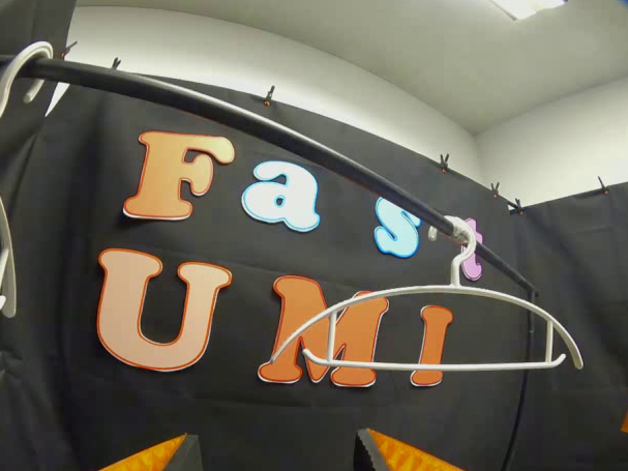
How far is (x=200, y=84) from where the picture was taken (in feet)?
3.122

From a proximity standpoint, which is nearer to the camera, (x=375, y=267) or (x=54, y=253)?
(x=54, y=253)

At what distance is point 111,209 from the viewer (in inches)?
28.08

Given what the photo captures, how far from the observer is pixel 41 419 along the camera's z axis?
47.2 centimetres

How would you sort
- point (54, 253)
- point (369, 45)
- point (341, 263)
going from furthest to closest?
1. point (369, 45)
2. point (341, 263)
3. point (54, 253)

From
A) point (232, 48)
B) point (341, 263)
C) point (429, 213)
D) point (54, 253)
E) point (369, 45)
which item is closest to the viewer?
point (429, 213)

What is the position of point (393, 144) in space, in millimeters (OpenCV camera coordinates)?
(306, -399, 1200)

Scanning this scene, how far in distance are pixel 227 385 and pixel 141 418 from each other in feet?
0.761

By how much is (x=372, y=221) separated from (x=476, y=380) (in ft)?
2.268

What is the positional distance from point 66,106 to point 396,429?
144.8 cm

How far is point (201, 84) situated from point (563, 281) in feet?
5.231

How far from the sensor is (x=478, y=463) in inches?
31.35

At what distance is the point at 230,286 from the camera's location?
74.9 cm

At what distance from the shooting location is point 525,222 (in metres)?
1.356

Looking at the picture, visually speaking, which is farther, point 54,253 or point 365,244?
point 365,244

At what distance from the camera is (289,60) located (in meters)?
1.663

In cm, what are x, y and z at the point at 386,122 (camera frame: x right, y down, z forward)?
(45.7, -80.3, 192.4)

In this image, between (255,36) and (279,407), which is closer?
(279,407)

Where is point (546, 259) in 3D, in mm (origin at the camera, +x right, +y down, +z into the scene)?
(1027, 67, 1194)

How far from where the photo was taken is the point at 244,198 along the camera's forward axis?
86.6cm

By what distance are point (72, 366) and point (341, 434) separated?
695 mm

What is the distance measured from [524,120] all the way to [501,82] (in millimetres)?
430

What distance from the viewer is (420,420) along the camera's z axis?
2.563ft
